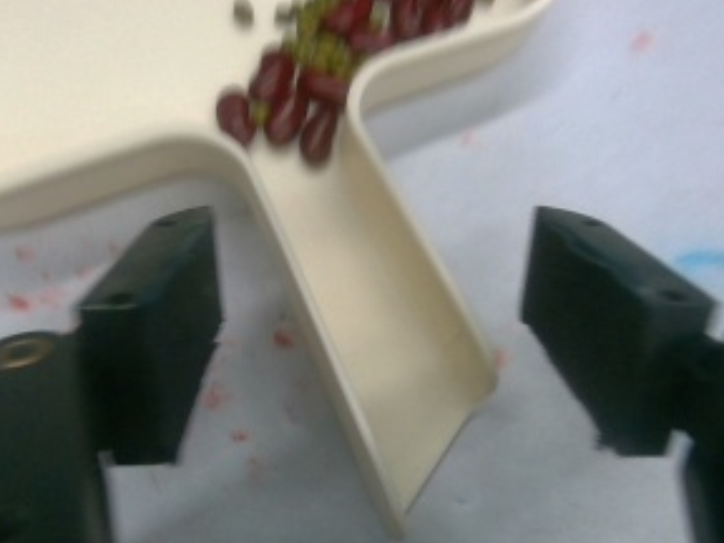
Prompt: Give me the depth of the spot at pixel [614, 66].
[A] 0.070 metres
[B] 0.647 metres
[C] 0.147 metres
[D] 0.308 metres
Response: C

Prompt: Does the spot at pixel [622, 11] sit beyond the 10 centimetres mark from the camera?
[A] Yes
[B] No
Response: A

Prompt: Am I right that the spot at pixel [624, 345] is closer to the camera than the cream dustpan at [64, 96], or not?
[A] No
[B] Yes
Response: B

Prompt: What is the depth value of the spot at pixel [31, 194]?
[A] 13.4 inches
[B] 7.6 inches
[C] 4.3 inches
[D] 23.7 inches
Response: C

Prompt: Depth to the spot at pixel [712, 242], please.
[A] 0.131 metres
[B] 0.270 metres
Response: A

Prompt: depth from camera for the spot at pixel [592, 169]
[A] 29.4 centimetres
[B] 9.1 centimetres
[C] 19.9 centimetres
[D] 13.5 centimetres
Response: D

